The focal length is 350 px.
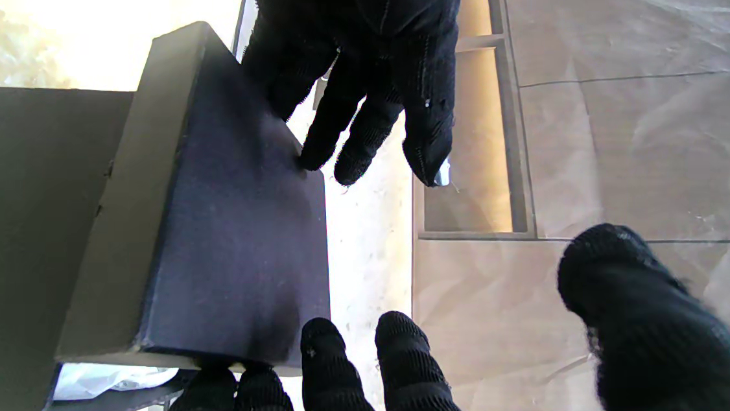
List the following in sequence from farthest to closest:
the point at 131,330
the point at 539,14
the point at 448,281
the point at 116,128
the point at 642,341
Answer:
the point at 539,14
the point at 448,281
the point at 116,128
the point at 131,330
the point at 642,341

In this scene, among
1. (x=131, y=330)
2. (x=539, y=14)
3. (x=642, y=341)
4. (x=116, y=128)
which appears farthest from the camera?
(x=539, y=14)

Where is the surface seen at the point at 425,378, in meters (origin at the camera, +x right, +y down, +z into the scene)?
(0.018, 0.051, 0.104)

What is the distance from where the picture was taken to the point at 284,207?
167mm

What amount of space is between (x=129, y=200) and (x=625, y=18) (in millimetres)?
685

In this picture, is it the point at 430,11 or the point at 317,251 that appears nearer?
the point at 430,11

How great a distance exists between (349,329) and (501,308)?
0.630ft

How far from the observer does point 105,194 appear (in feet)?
0.35

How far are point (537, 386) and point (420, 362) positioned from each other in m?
0.38

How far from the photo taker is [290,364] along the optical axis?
0.14m

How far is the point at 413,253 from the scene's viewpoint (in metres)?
0.48

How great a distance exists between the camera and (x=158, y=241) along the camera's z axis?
0.09 meters

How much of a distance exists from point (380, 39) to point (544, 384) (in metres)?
0.43

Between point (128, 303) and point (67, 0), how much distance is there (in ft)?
1.07

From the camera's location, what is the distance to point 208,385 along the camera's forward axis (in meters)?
0.10

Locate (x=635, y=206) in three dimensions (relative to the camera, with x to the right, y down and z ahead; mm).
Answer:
(338, 1, 442)

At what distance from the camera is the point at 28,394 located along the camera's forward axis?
0.391 feet

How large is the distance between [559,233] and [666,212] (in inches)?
5.01

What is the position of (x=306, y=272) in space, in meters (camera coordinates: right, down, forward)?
(-0.028, 0.032, 0.169)

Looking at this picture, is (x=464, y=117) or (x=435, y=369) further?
(x=464, y=117)

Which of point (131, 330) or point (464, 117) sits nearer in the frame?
point (131, 330)

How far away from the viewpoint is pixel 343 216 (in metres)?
0.51

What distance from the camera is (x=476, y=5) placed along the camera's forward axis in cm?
59.4
